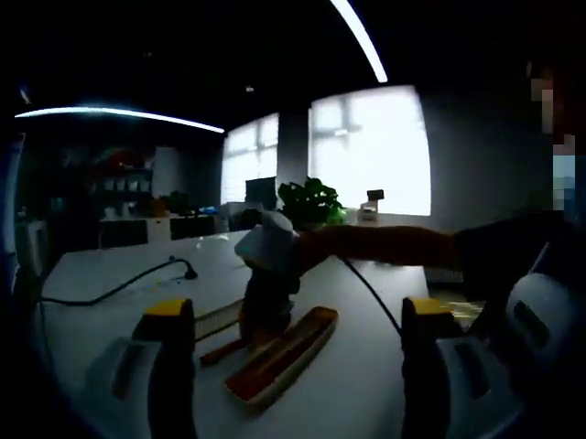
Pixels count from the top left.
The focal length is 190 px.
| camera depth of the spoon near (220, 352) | 0.2 m |
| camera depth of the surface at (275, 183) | 2.9 m |
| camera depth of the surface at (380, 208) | 2.3 m |
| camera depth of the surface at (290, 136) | 3.0 m |
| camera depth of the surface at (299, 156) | 2.9 m |
